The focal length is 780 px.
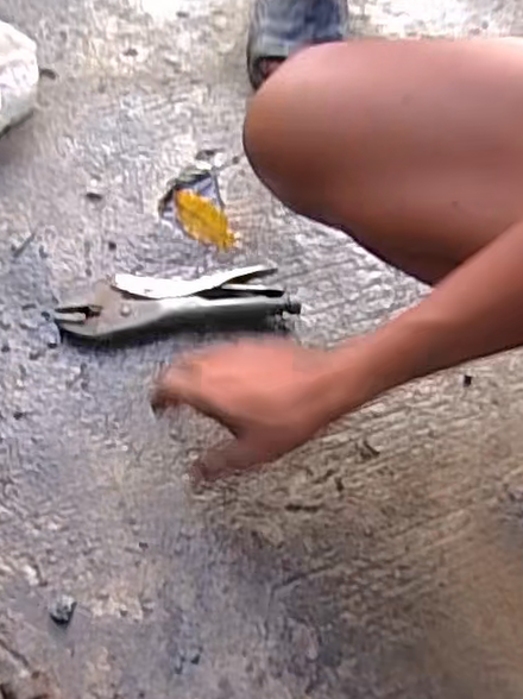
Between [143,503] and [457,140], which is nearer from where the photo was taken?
[457,140]

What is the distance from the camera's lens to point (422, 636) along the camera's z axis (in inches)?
22.08

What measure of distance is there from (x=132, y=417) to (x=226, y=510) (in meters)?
0.113

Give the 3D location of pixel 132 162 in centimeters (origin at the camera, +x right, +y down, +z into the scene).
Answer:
(-12.9, -18.4, 78.4)

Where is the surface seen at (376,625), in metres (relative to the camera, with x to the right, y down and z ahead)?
(0.085, 0.204, 0.560)

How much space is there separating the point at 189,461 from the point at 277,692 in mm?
189

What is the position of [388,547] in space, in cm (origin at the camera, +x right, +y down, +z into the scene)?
(9.9, 15.5, 60.0)

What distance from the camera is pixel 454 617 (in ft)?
1.883

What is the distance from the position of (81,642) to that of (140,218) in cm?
39.8

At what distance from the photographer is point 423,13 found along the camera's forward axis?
38.35 inches

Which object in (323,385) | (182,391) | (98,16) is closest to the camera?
(323,385)

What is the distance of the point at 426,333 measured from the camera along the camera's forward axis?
42.8cm

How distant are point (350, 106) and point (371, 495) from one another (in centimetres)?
29.8

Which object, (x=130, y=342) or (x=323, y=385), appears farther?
(x=130, y=342)

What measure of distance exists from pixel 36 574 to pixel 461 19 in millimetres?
803

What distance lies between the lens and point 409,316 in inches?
17.08

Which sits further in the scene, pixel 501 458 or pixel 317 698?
pixel 501 458

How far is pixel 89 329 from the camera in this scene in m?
0.663

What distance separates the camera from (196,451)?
62.1 centimetres

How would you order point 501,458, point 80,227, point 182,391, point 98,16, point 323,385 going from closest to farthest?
point 323,385 → point 182,391 → point 501,458 → point 80,227 → point 98,16

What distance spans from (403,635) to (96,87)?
0.615 meters

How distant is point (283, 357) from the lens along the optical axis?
0.500 meters

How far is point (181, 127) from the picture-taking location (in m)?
0.810
